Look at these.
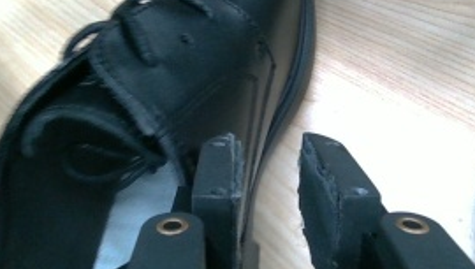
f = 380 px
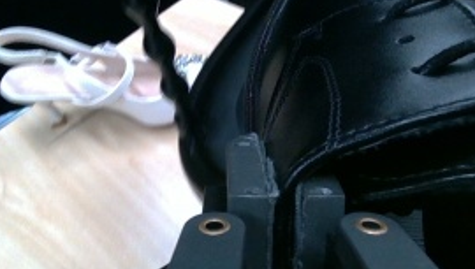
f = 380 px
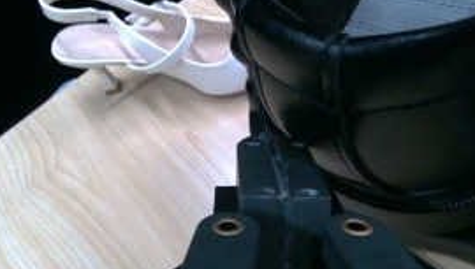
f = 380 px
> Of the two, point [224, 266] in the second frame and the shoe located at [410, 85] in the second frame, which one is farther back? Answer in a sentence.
That's the shoe located at [410, 85] in the second frame.
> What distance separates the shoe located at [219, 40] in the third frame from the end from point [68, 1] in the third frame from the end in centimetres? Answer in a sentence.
It's about 24.0 centimetres.
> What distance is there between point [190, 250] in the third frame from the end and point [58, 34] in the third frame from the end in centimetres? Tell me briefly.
27.5 centimetres
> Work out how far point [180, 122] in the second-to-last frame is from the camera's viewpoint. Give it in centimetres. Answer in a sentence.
It's 22.8 centimetres away.
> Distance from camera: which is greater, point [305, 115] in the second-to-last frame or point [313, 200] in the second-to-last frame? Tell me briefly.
Farther: point [305, 115] in the second-to-last frame
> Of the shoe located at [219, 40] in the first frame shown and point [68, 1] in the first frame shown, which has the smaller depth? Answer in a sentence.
The shoe located at [219, 40] in the first frame shown is closer to the camera.
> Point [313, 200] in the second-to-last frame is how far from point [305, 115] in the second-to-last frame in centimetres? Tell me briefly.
Just about 3.1 centimetres.
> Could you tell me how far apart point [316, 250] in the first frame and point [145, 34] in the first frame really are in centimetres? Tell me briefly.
Just about 6.8 centimetres.
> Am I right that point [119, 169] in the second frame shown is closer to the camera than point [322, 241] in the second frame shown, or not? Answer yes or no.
no
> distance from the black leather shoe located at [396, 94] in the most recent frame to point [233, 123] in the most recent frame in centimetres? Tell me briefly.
Approximately 25.2 centimetres.
